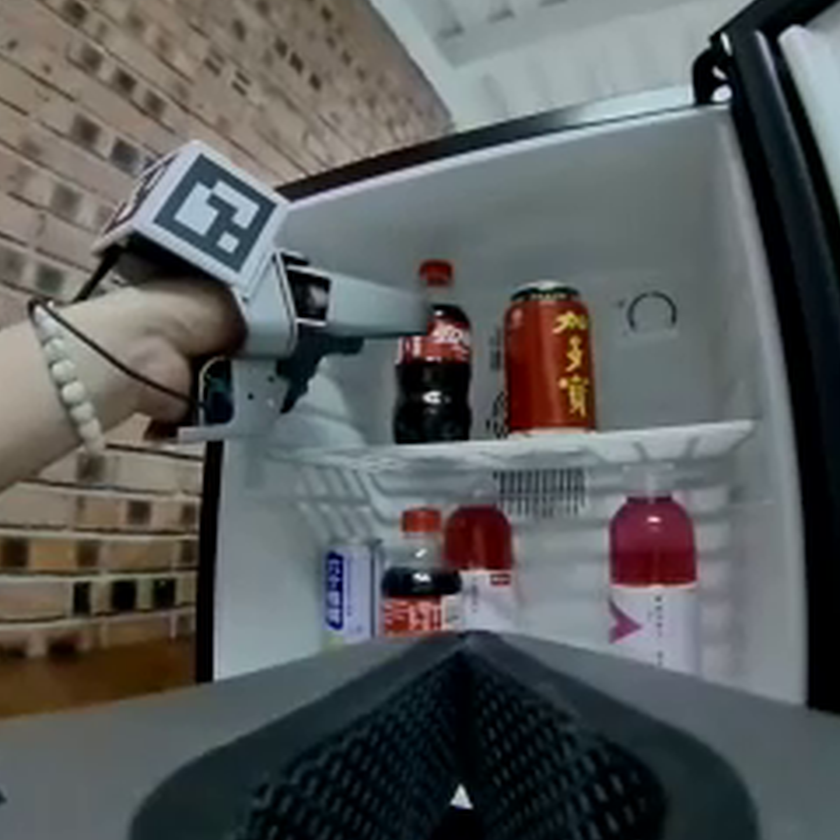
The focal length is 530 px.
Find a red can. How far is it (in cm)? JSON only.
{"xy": [547, 327], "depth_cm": 37.0}
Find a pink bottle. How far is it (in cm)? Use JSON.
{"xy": [649, 537], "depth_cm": 35.7}
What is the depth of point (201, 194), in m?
0.247
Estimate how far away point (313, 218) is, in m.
0.420
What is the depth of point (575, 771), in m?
0.072
